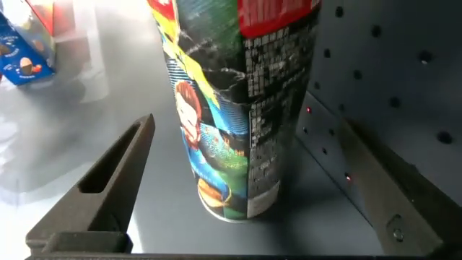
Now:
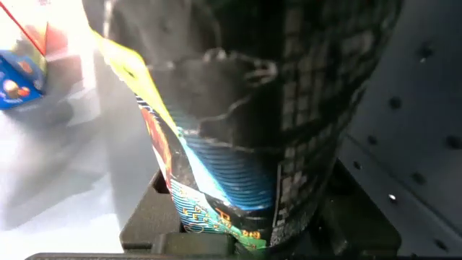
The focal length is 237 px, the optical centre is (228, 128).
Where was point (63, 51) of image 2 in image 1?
[70, 33]
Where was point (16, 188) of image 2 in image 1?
[34, 155]
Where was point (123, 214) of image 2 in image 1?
hidden
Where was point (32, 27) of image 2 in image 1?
[41, 7]
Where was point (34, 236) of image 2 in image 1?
[54, 196]
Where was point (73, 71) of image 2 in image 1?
[81, 52]
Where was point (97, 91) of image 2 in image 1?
[106, 72]
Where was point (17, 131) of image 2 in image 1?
[32, 105]
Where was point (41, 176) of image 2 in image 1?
[57, 146]
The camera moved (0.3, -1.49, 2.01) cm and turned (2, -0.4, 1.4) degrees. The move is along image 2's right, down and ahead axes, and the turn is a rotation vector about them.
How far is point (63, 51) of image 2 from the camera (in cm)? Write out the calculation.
Match in image 1: (70, 33)
Lens distortion: small
Without the rotation = (70, 33) rotated by (-2, 0.4, -1.4) degrees = (72, 47)
Parallax in x = 72 - 63 = 9 px, too small to triangulate
Depth ≈ 39.2 cm
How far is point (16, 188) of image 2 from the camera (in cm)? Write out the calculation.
Match in image 1: (34, 155)
Lens distortion: small
Without the rotation = (34, 155) rotated by (-2, 0.4, -1.4) degrees = (37, 168)
Parallax in x = 37 - 16 = 21 px
Pixels from centre = 37 - 228 = -191 px
Depth = (focal length × move right - pixels from centre × move ahead) / parallax = (237 × 0.3 - (-191) × 2.01) / 21 = (71.1 - (-383.91)) / 21 = 455.01 / 21 = 21.7 cm
